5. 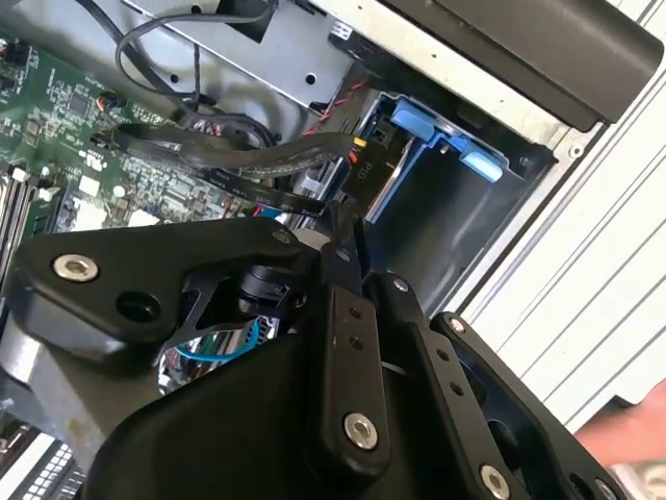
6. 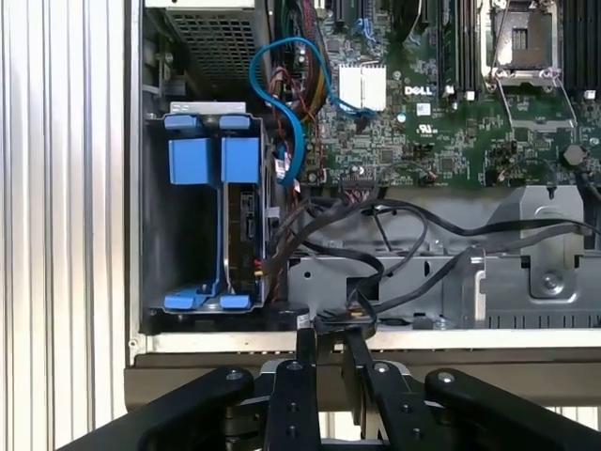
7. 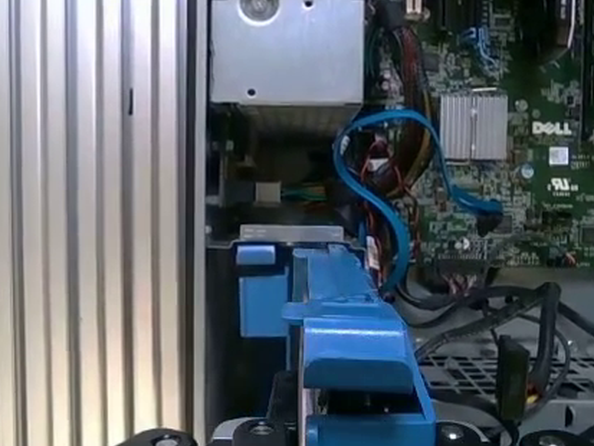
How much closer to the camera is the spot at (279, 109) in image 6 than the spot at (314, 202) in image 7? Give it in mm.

69

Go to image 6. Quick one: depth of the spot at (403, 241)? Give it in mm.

365

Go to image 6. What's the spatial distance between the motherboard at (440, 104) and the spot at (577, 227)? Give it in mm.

167

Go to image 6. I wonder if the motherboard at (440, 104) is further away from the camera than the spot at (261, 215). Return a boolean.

True

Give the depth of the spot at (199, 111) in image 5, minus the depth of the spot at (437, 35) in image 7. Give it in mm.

-89

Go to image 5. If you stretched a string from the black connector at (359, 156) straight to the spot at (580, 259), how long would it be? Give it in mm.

271

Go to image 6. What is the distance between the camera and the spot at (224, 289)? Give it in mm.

252

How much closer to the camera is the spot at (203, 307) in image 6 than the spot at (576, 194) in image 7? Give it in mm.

158

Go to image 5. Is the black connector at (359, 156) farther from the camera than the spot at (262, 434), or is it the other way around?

black connector at (359, 156)

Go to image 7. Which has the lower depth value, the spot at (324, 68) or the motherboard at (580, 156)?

spot at (324, 68)

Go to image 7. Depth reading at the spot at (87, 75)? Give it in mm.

392

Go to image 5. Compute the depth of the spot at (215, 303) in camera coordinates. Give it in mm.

106

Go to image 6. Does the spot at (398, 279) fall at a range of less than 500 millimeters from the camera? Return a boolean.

True

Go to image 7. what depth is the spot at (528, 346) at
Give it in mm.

391

